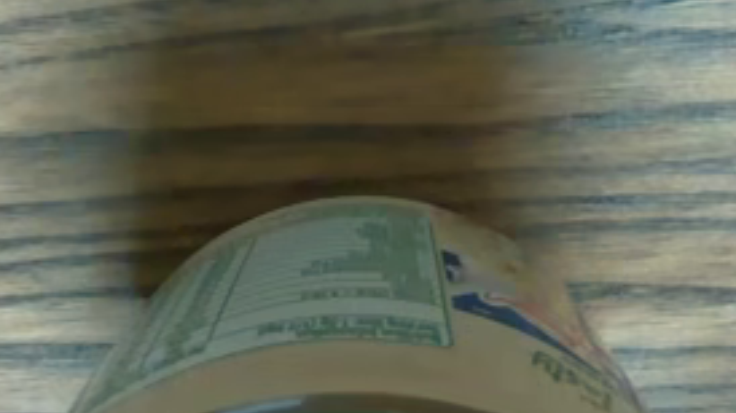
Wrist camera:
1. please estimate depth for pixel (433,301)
81 mm.
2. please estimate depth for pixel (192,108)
115 mm.
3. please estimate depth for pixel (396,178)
117 mm.
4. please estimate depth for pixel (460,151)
115 mm.
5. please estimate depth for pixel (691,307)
120 mm.
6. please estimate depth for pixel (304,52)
113 mm.
